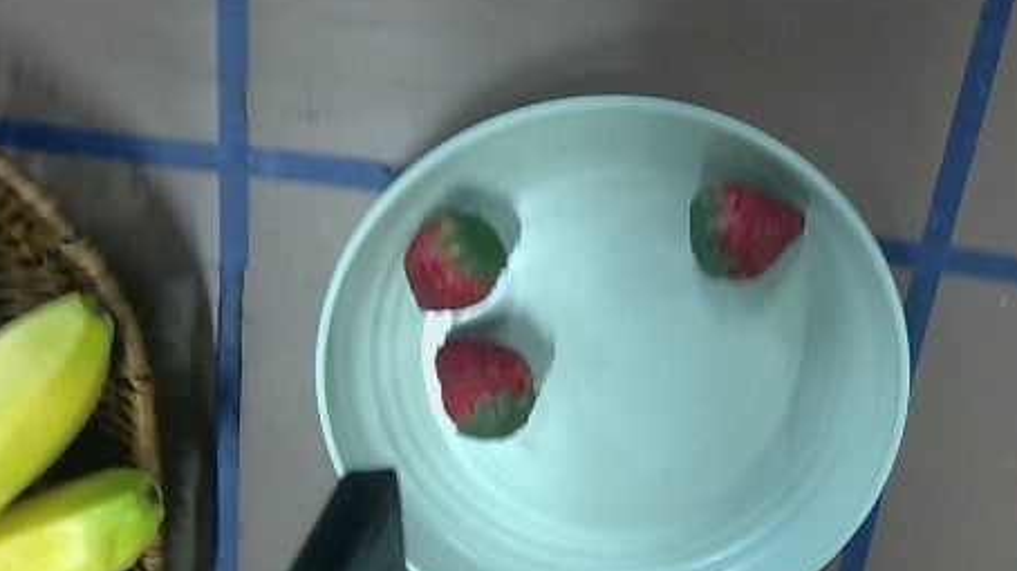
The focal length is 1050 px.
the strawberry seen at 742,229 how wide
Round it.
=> Approximately 3 cm
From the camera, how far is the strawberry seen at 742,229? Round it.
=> Approximately 33 cm
